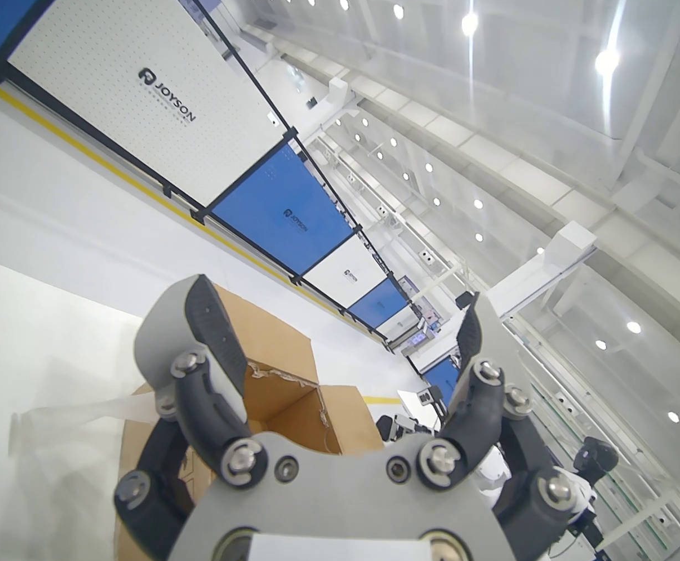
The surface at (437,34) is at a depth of 5.35 metres.
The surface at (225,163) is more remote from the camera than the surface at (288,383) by 1.69 metres.
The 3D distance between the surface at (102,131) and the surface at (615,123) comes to 7.02 metres.
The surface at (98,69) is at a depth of 1.49 metres.
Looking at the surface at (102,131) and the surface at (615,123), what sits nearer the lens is the surface at (102,131).
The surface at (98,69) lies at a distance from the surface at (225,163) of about 0.94 metres.
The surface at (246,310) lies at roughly 0.50 metres from the camera.
